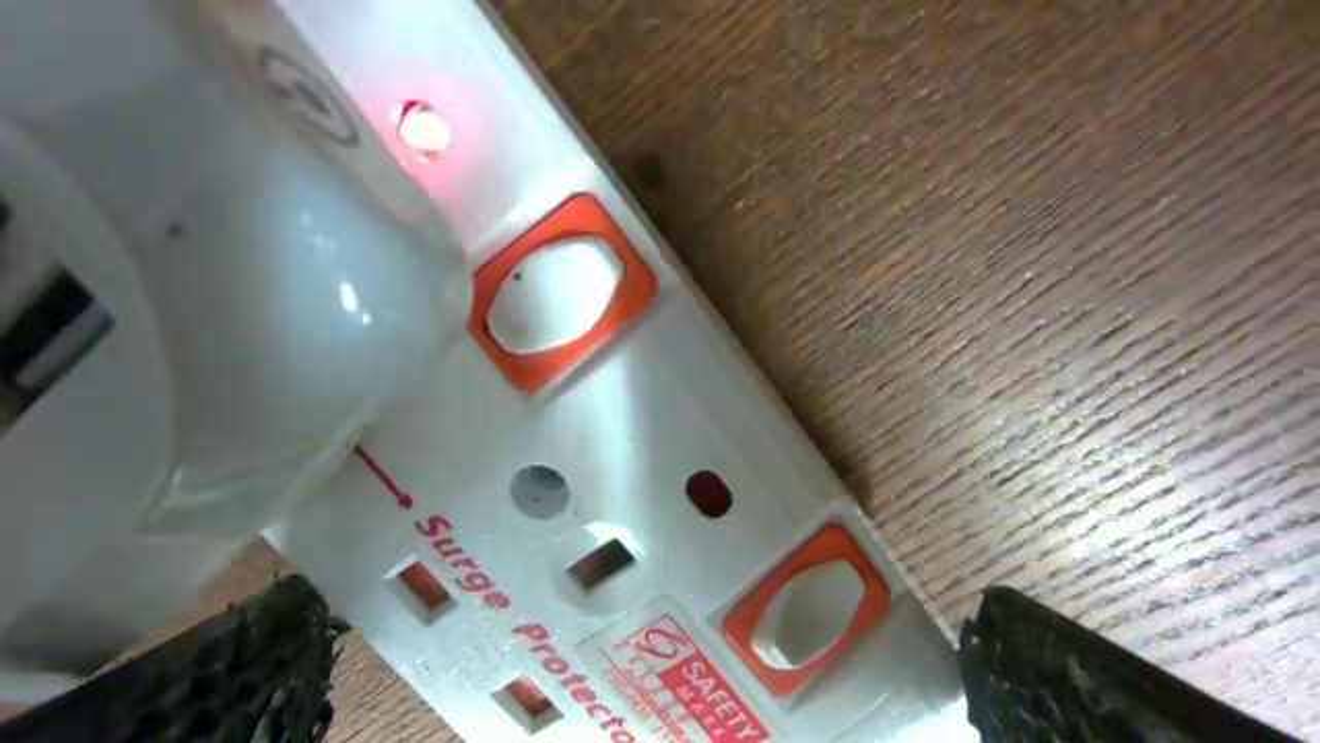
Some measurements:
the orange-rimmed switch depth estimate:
3.1 inches
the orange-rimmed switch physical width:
0.8 inches
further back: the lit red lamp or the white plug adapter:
The lit red lamp
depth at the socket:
3.4 inches
